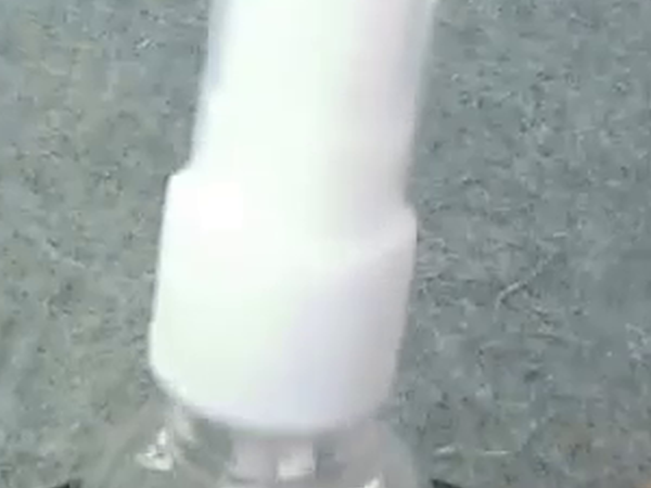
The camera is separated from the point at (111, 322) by 0.38 m.
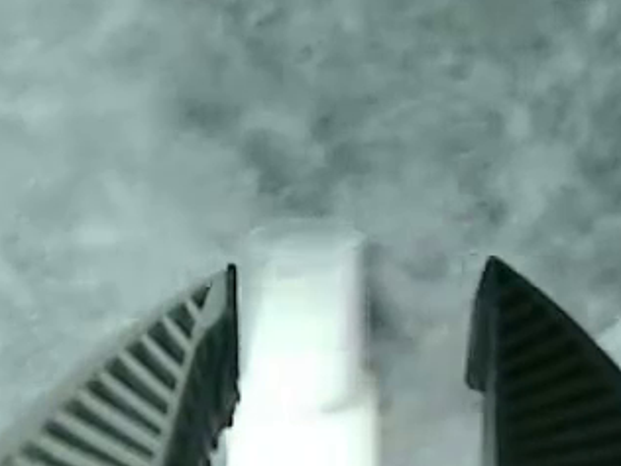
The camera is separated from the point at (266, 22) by 0.13 m.
